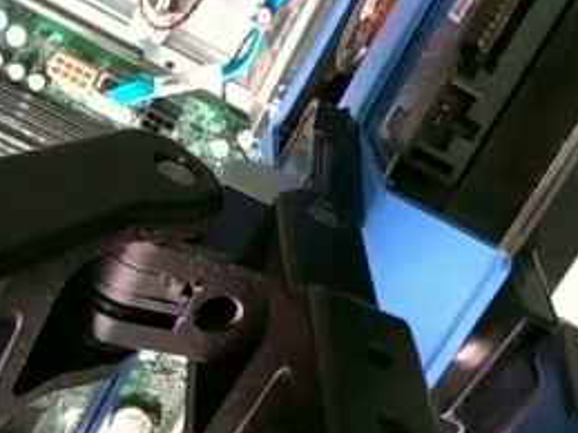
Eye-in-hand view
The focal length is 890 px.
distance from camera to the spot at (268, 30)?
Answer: 0.327 m
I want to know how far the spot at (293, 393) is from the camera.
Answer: 0.087 m
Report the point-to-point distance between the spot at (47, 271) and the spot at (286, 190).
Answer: 0.042 m
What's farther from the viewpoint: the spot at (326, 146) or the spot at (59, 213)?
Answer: the spot at (326, 146)
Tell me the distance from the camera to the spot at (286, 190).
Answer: 0.123 m
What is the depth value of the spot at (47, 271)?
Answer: 0.090 m
